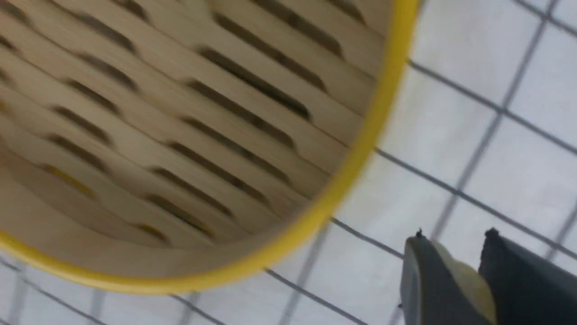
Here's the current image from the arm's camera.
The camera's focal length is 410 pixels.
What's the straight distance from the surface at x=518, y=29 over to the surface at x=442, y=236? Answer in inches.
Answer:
About 3.6in
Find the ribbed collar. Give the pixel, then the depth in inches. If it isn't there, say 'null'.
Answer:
null
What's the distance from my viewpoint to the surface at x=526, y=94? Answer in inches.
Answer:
About 6.6in
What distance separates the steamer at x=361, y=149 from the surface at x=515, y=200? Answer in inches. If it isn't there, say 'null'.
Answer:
About 3.5in
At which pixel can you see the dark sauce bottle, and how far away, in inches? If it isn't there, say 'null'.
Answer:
null
